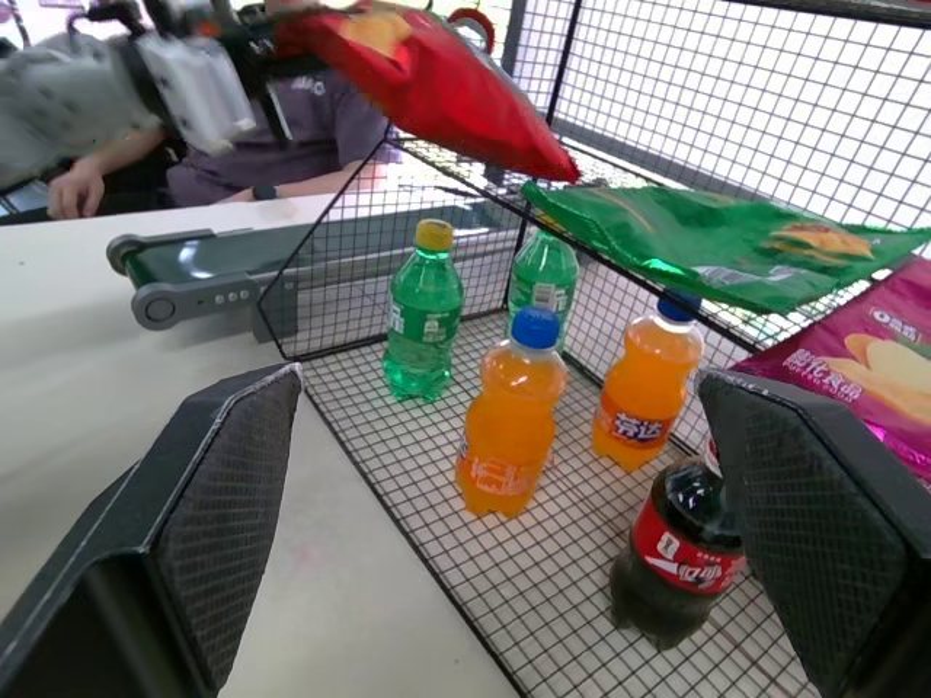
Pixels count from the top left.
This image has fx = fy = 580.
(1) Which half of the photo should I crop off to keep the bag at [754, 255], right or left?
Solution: left
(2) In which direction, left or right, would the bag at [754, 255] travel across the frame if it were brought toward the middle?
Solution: left
